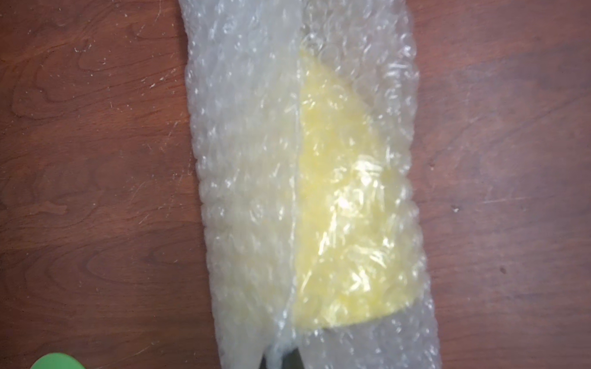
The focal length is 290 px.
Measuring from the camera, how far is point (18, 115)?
9.07 inches

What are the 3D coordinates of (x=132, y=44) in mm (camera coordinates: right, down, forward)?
(-119, -96, 208)

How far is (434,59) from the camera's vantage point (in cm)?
16.7

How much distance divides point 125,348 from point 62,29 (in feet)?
0.769

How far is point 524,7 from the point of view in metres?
0.159

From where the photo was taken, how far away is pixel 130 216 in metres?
0.207

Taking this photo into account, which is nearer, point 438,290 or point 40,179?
point 438,290

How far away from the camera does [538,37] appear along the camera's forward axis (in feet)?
0.517

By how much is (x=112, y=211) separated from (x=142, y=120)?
0.219 ft

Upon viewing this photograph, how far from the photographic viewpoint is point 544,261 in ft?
0.512

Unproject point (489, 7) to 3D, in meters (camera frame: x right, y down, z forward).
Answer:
(0.105, -0.090, 0.162)

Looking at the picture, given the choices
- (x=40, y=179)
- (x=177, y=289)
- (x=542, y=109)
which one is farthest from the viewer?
(x=40, y=179)

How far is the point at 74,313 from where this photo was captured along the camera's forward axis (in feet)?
0.711

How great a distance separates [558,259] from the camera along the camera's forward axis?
15.5 cm

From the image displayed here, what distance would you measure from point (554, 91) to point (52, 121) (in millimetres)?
335

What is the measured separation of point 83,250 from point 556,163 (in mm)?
308

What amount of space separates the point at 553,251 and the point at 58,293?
32.9 cm

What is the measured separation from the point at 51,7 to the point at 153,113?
12.8cm

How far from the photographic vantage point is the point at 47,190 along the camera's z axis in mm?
223

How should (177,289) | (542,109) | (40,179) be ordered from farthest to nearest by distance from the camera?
(40,179)
(177,289)
(542,109)

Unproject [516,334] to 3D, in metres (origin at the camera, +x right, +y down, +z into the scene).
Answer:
(0.117, 0.074, 0.158)

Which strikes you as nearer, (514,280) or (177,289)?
(514,280)

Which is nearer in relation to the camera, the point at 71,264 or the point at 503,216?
the point at 503,216
